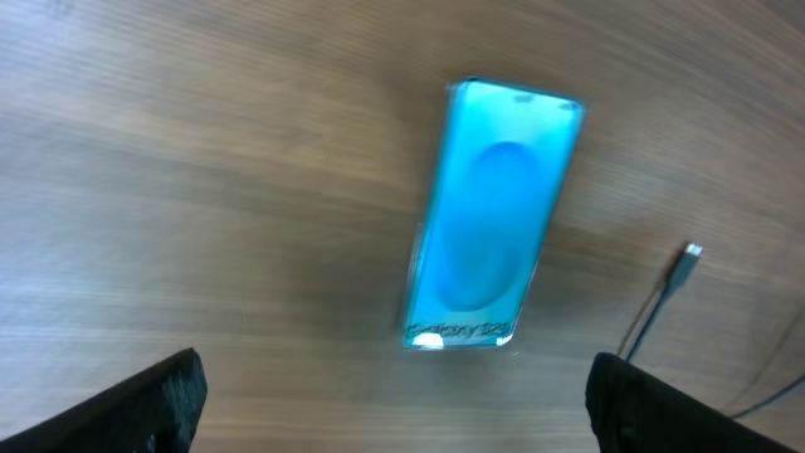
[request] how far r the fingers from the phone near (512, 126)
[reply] 13.6cm
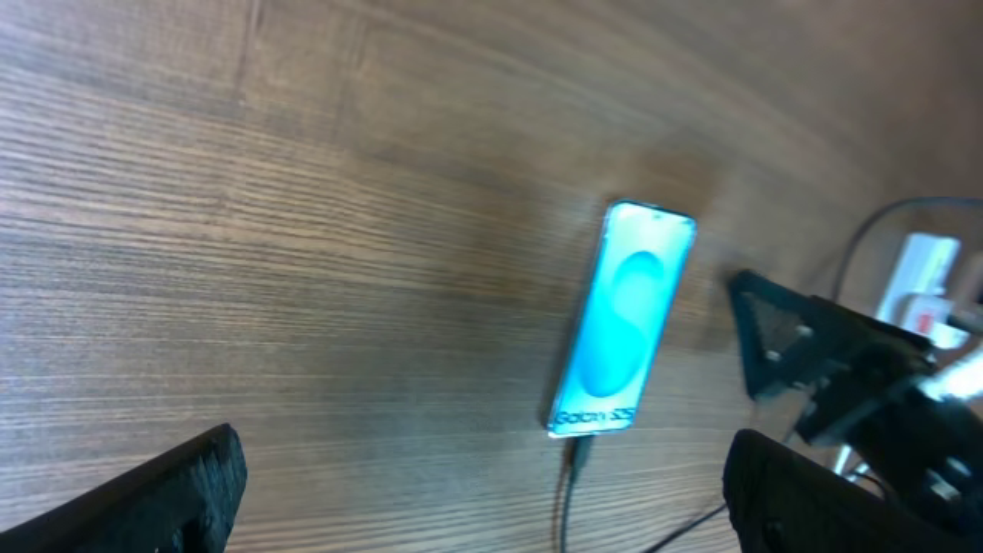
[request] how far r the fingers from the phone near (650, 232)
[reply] 21.7cm
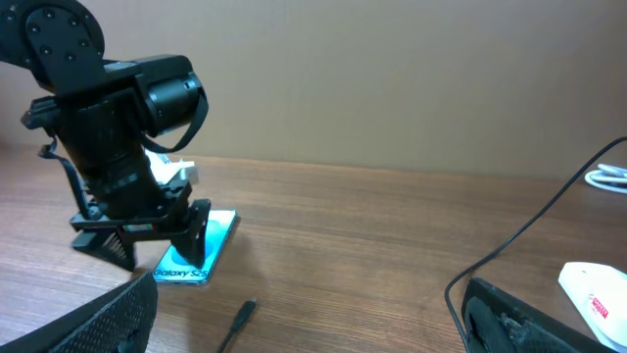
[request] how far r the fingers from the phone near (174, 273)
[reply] 31.6cm
